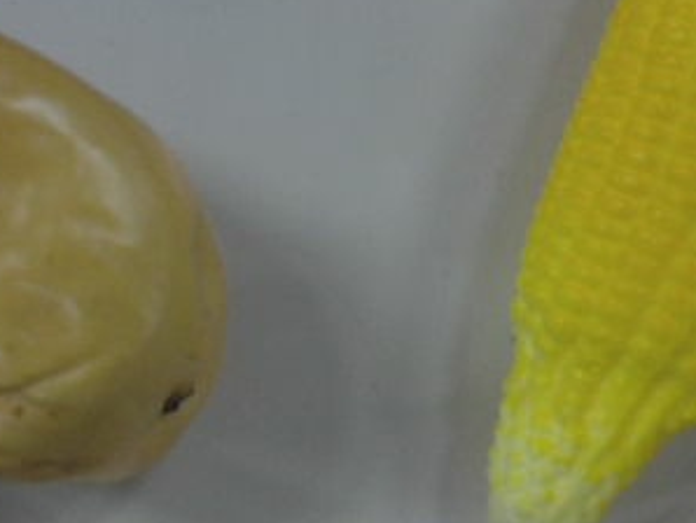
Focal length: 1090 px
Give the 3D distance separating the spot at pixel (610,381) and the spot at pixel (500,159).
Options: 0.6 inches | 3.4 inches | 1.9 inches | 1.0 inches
1.9 inches
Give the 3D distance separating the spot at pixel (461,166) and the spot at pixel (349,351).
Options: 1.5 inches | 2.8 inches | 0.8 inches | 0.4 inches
1.5 inches
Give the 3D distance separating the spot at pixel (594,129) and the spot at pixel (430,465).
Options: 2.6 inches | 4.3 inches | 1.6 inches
2.6 inches
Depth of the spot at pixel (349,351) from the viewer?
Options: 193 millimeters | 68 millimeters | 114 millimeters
193 millimeters
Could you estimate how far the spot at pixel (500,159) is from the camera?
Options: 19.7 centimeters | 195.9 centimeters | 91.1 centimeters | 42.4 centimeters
19.7 centimeters
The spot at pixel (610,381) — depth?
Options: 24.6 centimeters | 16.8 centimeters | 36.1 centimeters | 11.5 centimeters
16.8 centimeters
